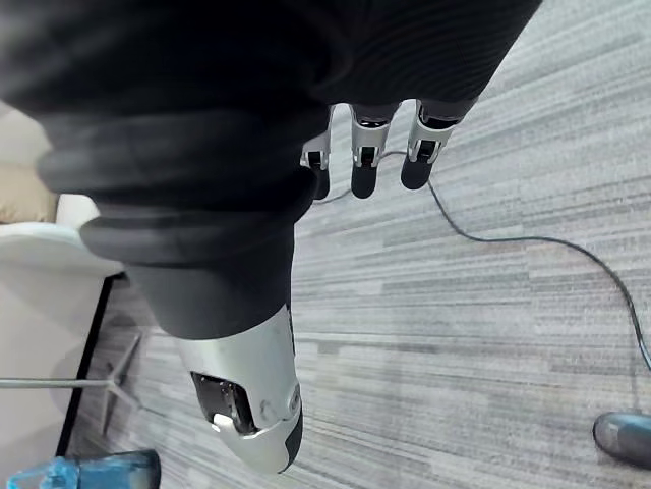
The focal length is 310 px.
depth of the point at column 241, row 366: 8 cm.
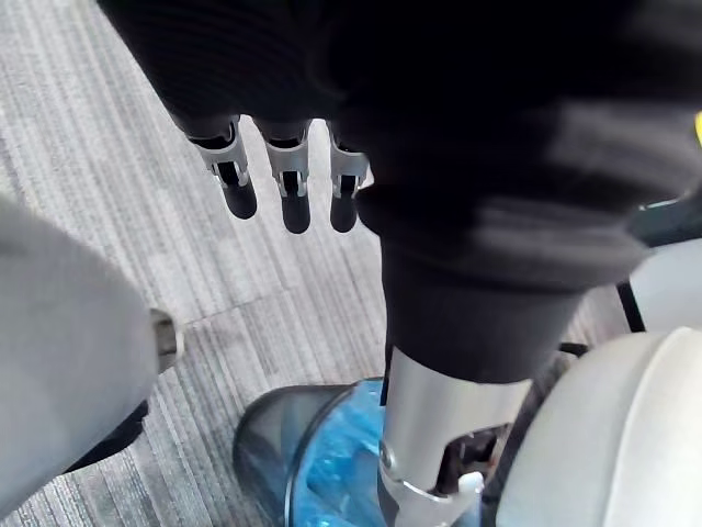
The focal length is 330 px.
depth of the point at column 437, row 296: 7 cm.
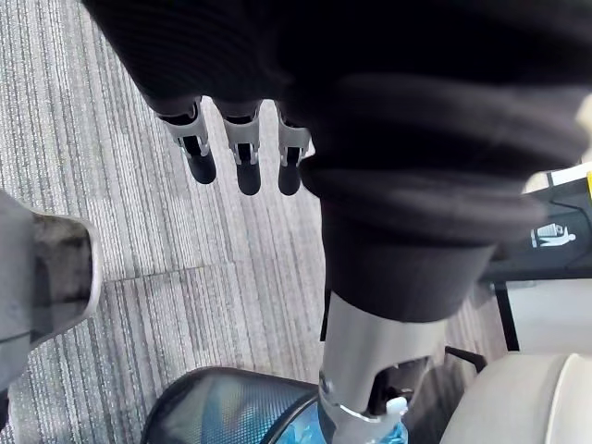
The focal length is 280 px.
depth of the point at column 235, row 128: 15 cm.
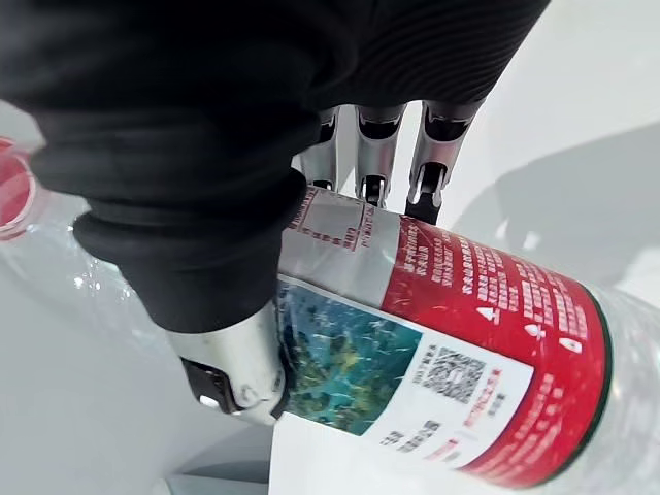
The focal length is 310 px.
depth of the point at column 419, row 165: 15 cm.
